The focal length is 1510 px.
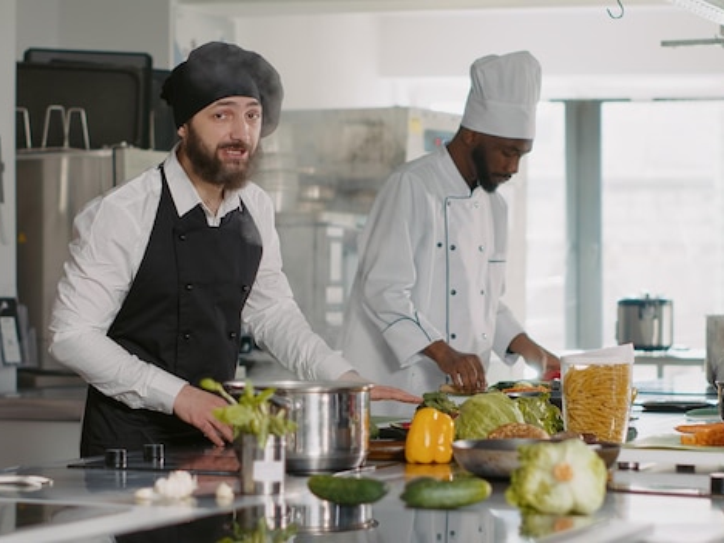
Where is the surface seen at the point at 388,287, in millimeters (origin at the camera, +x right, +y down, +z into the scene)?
(78, 48, 4469)

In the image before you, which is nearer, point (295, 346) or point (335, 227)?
point (295, 346)

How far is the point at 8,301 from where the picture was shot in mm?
5361

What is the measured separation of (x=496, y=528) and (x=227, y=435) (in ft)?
3.07

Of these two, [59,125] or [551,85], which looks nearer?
[59,125]

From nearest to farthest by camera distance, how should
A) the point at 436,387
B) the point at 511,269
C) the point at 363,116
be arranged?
the point at 436,387 < the point at 363,116 < the point at 511,269

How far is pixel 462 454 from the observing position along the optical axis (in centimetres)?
253

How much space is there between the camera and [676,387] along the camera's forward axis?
192 inches

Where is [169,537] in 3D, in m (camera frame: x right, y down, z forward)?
(-0.25, 0.35, 1.98)

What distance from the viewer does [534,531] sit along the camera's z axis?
2006 mm

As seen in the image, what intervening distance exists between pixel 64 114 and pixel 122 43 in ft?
4.58

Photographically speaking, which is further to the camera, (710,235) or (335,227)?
(710,235)

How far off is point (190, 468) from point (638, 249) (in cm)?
1015

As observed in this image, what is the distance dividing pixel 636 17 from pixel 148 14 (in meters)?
4.88

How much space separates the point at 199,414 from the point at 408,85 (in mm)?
9034

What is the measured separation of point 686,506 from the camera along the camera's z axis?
2277mm

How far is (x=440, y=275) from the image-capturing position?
4.62 meters

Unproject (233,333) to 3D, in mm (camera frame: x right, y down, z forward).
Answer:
(-294, 144, 3469)

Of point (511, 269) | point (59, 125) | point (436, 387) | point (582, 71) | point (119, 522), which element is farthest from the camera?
point (582, 71)

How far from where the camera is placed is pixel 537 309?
12.5 meters

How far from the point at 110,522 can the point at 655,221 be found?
1073 centimetres

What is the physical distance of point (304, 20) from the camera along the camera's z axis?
9.40m

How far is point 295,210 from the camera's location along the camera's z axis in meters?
7.58
